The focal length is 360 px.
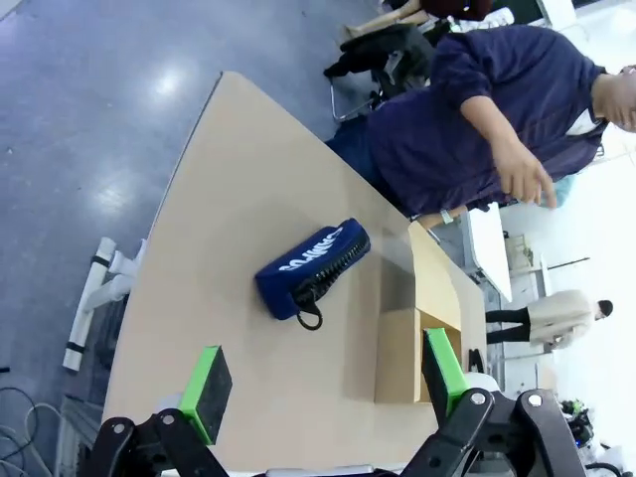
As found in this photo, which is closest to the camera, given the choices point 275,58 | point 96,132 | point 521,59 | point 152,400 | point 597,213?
point 152,400

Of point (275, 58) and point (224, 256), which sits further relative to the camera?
point (275, 58)

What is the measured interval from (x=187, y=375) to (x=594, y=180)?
4.908 m

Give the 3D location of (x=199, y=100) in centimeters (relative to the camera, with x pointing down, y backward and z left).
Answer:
(-68.3, -156.9, 57.2)

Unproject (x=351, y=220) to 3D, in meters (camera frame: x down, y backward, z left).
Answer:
(-0.038, -0.578, -0.052)

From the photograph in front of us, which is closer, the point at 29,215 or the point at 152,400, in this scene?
the point at 152,400

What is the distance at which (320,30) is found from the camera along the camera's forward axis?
8.696 feet

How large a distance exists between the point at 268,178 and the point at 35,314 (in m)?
0.923

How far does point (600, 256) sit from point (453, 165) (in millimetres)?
3736

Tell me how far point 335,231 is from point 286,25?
7.646ft

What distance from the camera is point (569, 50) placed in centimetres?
62.0

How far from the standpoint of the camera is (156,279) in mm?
392

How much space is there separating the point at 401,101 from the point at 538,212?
4.106m

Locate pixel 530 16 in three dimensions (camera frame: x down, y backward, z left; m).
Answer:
(-2.657, -3.089, -2.469)

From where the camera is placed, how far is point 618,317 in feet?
9.217

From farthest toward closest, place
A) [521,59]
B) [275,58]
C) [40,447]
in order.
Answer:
[275,58], [40,447], [521,59]

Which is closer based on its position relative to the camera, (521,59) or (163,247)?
(163,247)

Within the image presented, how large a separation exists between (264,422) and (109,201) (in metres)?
1.062

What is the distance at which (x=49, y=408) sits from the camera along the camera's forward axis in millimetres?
813

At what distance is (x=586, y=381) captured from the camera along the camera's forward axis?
2.775 metres

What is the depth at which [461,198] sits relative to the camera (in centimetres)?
94.1

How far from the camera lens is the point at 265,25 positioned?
2.117m

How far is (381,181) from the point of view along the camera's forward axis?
0.976m
